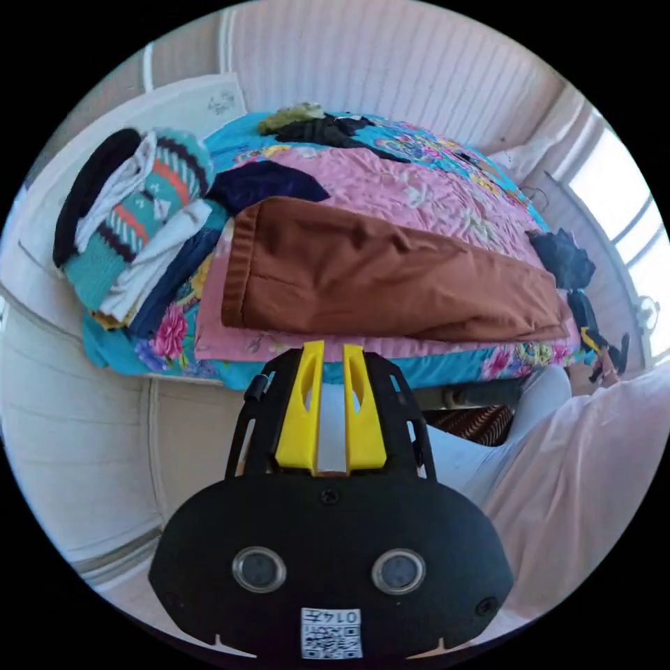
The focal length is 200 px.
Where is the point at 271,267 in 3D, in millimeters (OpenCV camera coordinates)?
(-117, -131, 325)

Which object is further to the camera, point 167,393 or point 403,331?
point 167,393

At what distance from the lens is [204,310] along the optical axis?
1.138 ft

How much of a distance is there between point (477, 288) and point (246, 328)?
0.538 meters

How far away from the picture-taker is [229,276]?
300 mm

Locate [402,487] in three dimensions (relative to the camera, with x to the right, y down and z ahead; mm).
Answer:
(20, 44, 47)

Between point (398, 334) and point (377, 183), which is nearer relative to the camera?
point (398, 334)

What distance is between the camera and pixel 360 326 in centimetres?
34.2

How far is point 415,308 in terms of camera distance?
0.346 meters

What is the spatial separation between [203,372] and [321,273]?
1.091 feet

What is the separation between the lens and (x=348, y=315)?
0.342 meters

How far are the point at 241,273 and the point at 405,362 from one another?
36.0 centimetres

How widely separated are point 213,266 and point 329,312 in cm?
29.1

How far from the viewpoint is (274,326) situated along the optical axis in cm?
32.9

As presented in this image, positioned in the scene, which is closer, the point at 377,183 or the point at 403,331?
the point at 403,331

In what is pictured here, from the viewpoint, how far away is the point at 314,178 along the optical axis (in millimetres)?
463

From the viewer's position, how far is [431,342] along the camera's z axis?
38.6 cm

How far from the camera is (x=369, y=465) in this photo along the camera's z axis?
0.060m

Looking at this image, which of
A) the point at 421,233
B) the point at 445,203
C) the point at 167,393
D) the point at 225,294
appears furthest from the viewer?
the point at 167,393

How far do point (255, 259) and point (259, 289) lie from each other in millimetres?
59

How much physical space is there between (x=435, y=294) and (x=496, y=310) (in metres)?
0.219

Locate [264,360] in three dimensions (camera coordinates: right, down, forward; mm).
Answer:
(-136, 36, 354)

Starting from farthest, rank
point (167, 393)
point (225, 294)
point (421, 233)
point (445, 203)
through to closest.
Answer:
point (167, 393) > point (445, 203) > point (421, 233) > point (225, 294)
